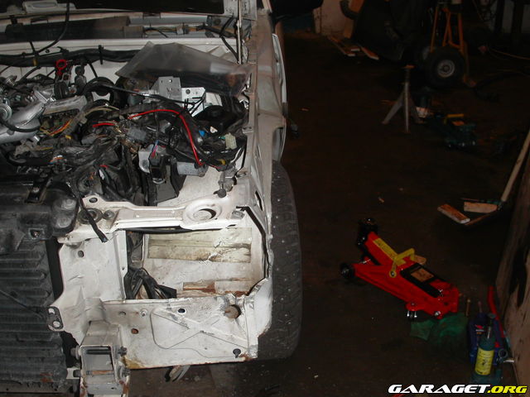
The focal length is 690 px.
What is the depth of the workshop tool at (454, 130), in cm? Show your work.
Opposite edges: (437, 112), (471, 148)
True span across the view ≈ 27.2 cm
Span in the image = √((471 − 437)² + (148 − 112)²) = 50 px
Distance = focal length × true span ÷ span in the image = 690 × 27.2 ÷ 50 = 375.4 cm
